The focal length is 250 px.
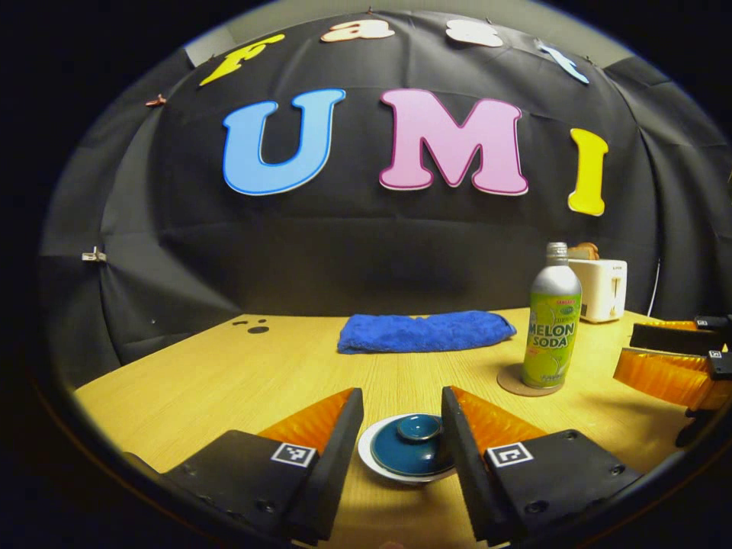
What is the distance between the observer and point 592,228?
436mm

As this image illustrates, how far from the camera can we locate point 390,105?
46.8 cm

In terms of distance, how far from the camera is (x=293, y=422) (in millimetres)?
92

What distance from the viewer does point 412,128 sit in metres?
0.469

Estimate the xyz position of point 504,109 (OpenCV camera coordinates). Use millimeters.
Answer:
(332, -503, 418)

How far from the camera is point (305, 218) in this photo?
54.4cm

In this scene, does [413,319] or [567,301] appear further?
[413,319]

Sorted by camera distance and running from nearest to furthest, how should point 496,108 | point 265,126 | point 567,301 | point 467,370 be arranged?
point 567,301, point 467,370, point 496,108, point 265,126

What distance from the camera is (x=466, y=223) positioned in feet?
1.669

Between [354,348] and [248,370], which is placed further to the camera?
[354,348]

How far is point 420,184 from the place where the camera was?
495 mm

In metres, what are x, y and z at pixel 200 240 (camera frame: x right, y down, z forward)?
(-0.474, -0.111, 0.573)

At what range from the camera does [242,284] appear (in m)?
0.605

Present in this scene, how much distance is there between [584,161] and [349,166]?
63.8 centimetres

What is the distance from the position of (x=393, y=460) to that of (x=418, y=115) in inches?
26.32

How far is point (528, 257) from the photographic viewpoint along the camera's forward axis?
510 mm

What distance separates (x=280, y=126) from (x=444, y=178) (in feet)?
1.473

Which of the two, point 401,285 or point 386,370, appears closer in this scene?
point 386,370

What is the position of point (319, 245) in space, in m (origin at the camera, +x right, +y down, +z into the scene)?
(-0.108, -0.075, 0.557)

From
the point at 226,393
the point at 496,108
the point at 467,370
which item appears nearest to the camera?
the point at 226,393

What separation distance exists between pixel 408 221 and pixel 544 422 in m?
0.487

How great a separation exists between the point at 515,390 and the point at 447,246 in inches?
15.34

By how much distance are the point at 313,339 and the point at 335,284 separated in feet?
0.560
